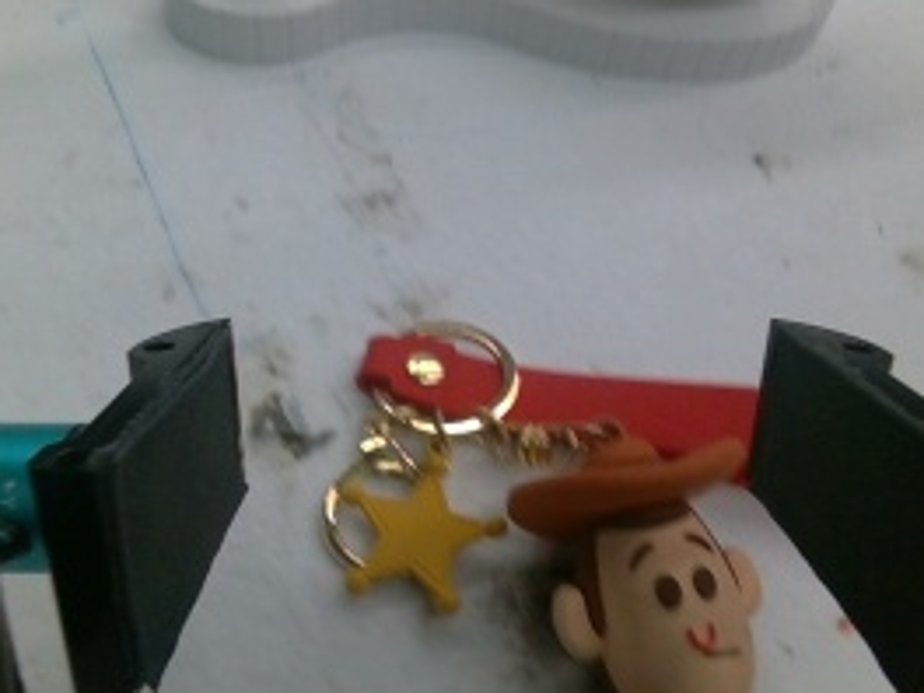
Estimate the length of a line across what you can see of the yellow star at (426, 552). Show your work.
True span: about 2.6 cm
Edges: (420, 468), (430, 600)
Span in the image = sqrt((430 - 420)^2 + (600 - 468)^2) = 132 px
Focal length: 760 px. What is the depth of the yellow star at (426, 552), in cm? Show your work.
Distance from the camera = focal length * true span / span in the image = 760 * 2.6 / 132 = 15.0 cm
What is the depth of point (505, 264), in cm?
19.1
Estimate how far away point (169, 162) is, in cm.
20.0
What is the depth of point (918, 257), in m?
0.21
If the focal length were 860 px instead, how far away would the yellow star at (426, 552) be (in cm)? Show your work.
Distance from the camera = focal length * true span / span in the image = 860 * 2.6 / 132 = 16.9 cm
